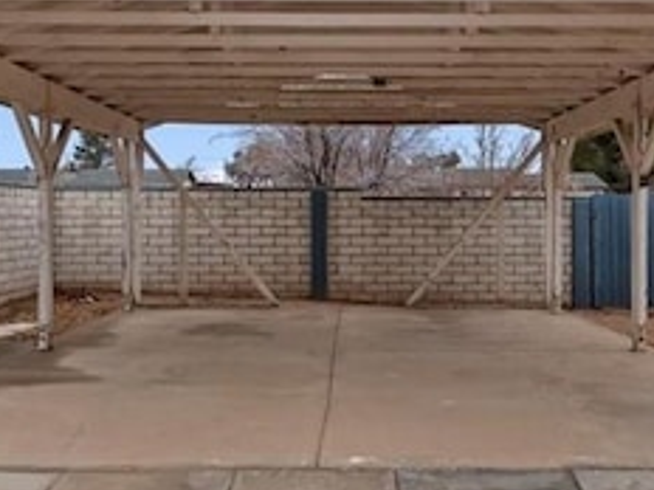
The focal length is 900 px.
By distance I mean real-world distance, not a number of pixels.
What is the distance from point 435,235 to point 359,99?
3108 millimetres

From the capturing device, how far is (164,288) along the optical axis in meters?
13.9

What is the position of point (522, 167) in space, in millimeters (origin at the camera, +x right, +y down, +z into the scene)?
(2503, -1004, 11311)

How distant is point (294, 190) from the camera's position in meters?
13.3

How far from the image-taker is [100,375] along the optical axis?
6933 mm

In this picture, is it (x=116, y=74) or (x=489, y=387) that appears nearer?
(x=489, y=387)

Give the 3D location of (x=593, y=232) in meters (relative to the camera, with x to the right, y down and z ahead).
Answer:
(3.85, -0.20, 12.84)

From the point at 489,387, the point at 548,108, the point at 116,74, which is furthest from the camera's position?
the point at 548,108

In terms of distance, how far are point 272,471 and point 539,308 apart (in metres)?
8.74

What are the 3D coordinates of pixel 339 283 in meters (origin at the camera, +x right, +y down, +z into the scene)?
(0.20, 0.54, 13.33)

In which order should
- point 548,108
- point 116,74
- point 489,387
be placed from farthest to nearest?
1. point 548,108
2. point 116,74
3. point 489,387

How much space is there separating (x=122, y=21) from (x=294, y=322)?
5139 mm

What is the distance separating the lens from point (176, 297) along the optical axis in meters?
13.3

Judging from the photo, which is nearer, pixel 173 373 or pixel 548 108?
pixel 173 373

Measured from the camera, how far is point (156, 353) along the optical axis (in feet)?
26.5

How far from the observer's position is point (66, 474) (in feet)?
14.5

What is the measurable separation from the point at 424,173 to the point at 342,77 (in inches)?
718

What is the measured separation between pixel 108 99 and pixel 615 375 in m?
6.28

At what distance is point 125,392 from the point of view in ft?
20.7

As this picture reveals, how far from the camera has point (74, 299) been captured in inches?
529

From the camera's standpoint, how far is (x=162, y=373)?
7.10m

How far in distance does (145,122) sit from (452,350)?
18.3 ft
